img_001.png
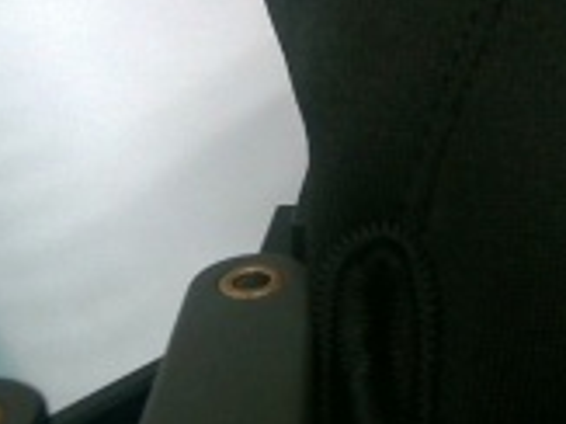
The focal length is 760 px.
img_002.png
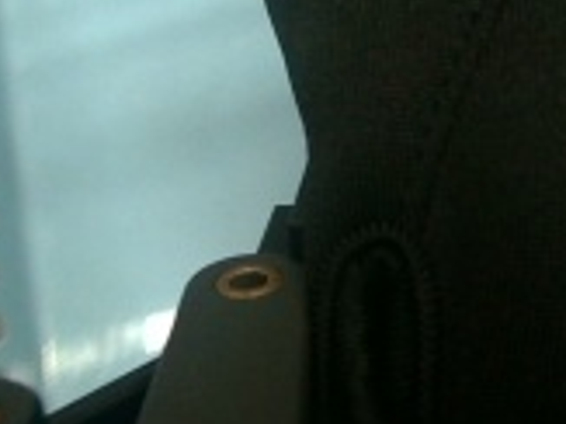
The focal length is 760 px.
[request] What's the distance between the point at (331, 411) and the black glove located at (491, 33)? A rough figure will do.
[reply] about 4 cm
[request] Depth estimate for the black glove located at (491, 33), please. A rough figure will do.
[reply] about 7 cm
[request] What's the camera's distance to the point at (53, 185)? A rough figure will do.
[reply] about 25 cm
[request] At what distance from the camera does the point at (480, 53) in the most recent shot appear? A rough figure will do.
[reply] about 7 cm
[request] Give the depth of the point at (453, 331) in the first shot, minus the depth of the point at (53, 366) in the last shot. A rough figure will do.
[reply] -16 cm
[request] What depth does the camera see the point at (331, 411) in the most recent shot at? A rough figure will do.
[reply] about 7 cm
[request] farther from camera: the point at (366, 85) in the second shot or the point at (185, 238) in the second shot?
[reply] the point at (185, 238) in the second shot
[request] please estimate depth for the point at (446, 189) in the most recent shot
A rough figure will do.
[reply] about 7 cm
